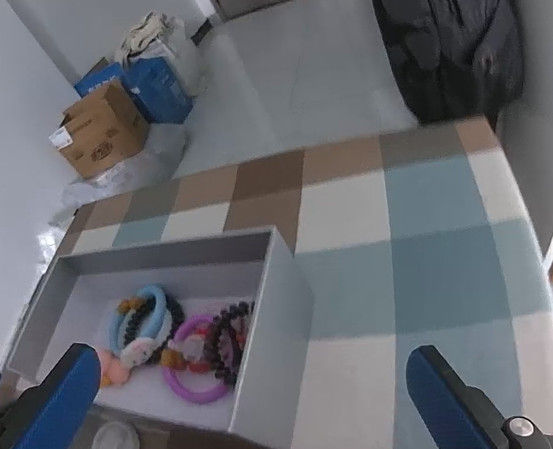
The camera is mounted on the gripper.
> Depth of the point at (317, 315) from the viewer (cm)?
20.6
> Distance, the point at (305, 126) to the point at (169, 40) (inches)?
29.2
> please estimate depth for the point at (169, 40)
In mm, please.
1340
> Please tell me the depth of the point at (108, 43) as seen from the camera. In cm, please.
140.5
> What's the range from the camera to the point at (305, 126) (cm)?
109.2
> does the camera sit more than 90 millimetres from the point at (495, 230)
yes
